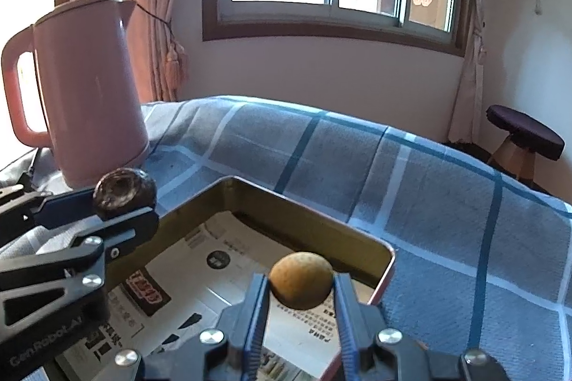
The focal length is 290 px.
If the camera faces along -z, as in OpenGL, which would have the larger z coordinate, the stool at (530, 137) or the brown fruit at (301, 279)?
The brown fruit.
Of the stool at (530, 137) and the brown fruit at (301, 279), is the stool at (530, 137) the one that isn't nearer the camera?
Yes.
The arm sets a ruler down so it separates the brown fruit at (301, 279) from the stool at (530, 137). Which side of the ruler is the brown fruit at (301, 279) on in the image, right or left?
Left.
After rotating the picture a whole turn, is the stool at (530, 137) on the right or left of the brown fruit at (301, 279)?
Right.
